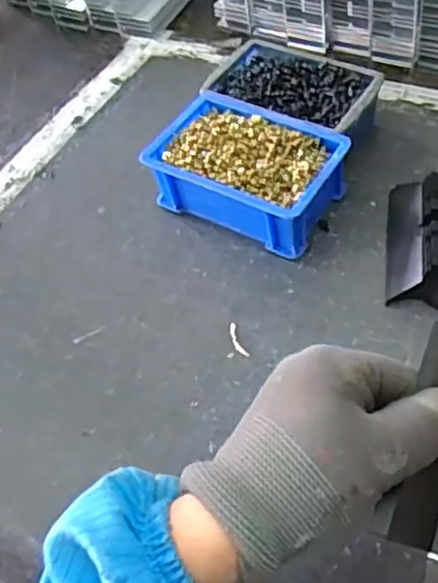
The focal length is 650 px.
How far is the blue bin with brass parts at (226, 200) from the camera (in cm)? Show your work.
Endpoints: (162, 130), (335, 200)
True size ≈ 15.8 cm
Size in the image = √((335 − 162)² + (200 − 130)²) = 187 px
Depth = focal length × true size / size in the image = 650 × 15.8 / 187 = 54.9 cm
